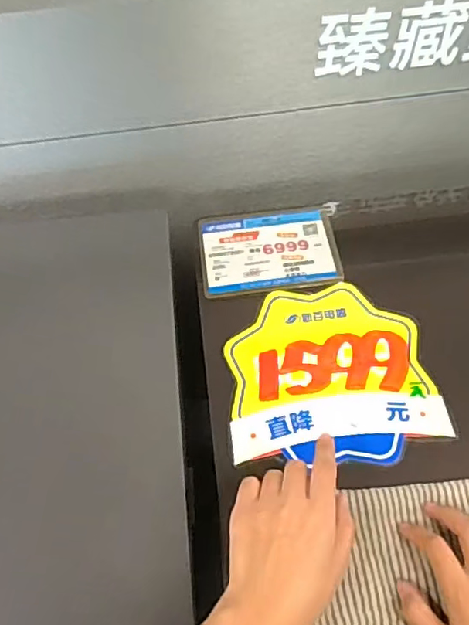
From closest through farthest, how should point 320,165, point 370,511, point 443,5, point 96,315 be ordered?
point 370,511 → point 443,5 → point 320,165 → point 96,315

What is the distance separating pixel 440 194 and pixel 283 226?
352mm

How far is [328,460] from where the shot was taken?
419 millimetres

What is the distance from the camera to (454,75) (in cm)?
67.7

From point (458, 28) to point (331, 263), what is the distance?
0.306 m

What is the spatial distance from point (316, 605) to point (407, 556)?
0.118 meters

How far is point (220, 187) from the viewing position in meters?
0.785

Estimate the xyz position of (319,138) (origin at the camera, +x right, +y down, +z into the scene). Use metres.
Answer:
(0.114, -0.233, 0.730)

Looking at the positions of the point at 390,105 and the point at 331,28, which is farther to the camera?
the point at 390,105

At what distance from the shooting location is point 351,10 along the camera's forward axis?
23.19 inches

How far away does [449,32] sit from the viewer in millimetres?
623

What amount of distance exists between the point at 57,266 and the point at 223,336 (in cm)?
40.8

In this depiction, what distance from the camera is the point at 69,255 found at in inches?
33.68

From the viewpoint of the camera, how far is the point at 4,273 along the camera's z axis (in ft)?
2.715

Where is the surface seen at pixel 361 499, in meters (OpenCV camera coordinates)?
(0.111, 0.164, 0.474)

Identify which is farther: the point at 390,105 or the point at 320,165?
the point at 320,165

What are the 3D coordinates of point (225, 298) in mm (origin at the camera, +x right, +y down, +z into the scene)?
(-10, -15, 588)

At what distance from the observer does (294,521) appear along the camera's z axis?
37.6 cm

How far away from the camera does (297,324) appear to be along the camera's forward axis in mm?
571

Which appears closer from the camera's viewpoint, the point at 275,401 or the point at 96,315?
the point at 275,401

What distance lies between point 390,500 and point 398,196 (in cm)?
52.6

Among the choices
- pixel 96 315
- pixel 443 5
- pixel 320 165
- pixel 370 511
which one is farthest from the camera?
pixel 96 315

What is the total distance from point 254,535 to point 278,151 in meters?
0.520
